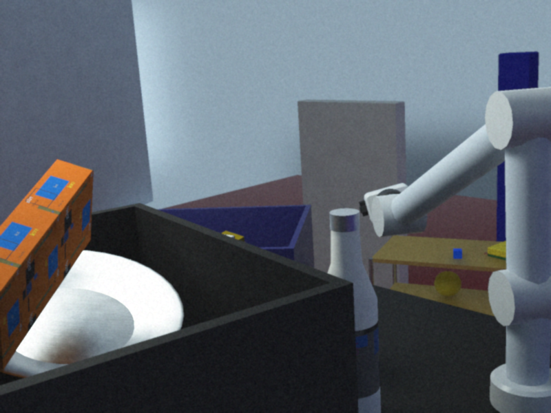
For my depth test, please say which of pixel 140,363 and pixel 480,411 is the farther object. Tell me briefly.
Answer:
Pixel 480,411, I'd say.
Please tell me the depth of pixel 308,252 as seen from the camera. Report lengths in metres. Round it. Tell me briefly.
Answer:
1.15 meters, roughly.
I want to know how far pixel 510,386 is from the camera. Report lengths in metres. Round it. Tell me briefly.
Answer:
Pixel 510,386 sits about 0.72 meters away.
